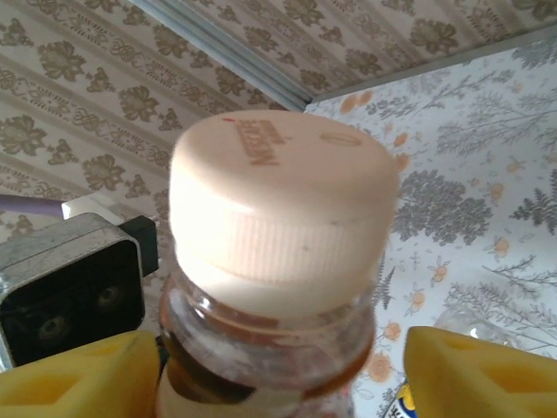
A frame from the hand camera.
Compare the depth of the spot at pixel (x=27, y=11) and the spot at pixel (x=206, y=54). Which is farther?
the spot at pixel (x=206, y=54)

Compare the depth of the spot at pixel (x=442, y=25) and the spot at pixel (x=11, y=291). Which is farther?
the spot at pixel (x=442, y=25)

Compare the depth of the spot at pixel (x=167, y=154) and the spot at pixel (x=544, y=52). Which is farther?
the spot at pixel (x=167, y=154)

